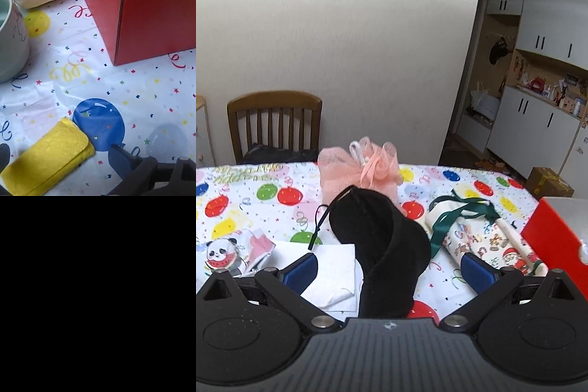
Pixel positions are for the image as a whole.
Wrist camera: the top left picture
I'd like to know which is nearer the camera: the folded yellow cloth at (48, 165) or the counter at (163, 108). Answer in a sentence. Between the folded yellow cloth at (48, 165) and the counter at (163, 108), the one closer to the camera is the folded yellow cloth.
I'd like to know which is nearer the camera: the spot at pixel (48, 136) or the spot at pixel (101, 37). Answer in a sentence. Between the spot at pixel (48, 136) and the spot at pixel (101, 37), the one closer to the camera is the spot at pixel (48, 136).
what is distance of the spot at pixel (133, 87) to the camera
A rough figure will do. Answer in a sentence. The spot at pixel (133, 87) appears at a camera distance of 184 millimetres.
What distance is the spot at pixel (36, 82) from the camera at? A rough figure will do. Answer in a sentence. The spot at pixel (36, 82) appears at a camera distance of 185 millimetres.
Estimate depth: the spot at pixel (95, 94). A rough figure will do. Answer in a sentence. The spot at pixel (95, 94) appears at a camera distance of 182 millimetres.
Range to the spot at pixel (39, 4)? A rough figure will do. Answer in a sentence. Measured from the camera, the spot at pixel (39, 4) is 201 millimetres away.
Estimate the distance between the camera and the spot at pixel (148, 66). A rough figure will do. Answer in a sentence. The scene depth at the spot at pixel (148, 66) is 191 millimetres.
